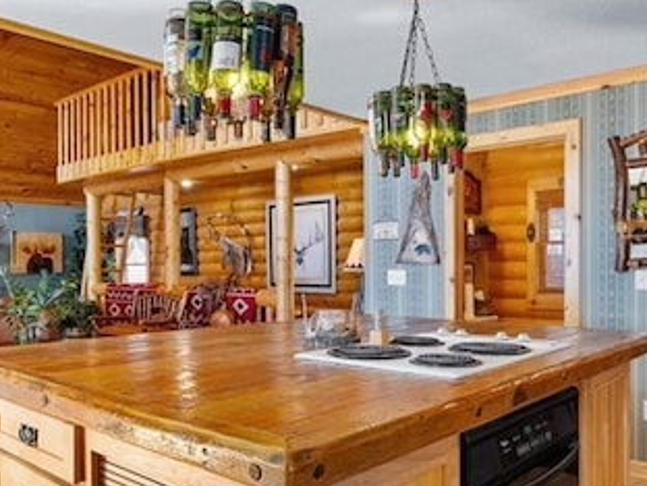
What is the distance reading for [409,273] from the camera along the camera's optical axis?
15.5 ft

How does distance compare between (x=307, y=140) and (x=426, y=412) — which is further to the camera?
(x=307, y=140)

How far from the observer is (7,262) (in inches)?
370

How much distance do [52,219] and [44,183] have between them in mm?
771

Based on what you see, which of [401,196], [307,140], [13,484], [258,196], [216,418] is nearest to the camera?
[216,418]

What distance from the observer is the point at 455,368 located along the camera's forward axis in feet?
5.29

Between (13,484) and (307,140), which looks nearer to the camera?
(13,484)

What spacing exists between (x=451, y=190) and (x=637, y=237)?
126 cm

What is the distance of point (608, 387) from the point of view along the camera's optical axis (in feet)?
7.46

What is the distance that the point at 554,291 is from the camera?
681cm

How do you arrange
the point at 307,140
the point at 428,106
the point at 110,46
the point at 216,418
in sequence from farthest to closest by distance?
the point at 307,140, the point at 110,46, the point at 428,106, the point at 216,418

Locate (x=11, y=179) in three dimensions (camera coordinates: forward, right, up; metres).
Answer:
(9.02, -4.48, 0.90)

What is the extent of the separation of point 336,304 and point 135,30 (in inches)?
219

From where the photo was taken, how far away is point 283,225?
263 inches

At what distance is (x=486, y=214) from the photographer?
7.24m

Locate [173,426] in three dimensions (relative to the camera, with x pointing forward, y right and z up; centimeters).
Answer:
(111, -27, -33)

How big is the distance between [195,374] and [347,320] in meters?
0.86

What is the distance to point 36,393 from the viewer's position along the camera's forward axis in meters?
1.50

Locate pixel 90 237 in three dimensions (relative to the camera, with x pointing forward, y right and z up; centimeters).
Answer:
(895, -332, 6)

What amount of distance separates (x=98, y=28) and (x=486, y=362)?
8.21 ft

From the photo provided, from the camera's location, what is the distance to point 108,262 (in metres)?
9.52

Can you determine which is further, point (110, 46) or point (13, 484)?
point (110, 46)

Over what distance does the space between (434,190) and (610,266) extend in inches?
51.3
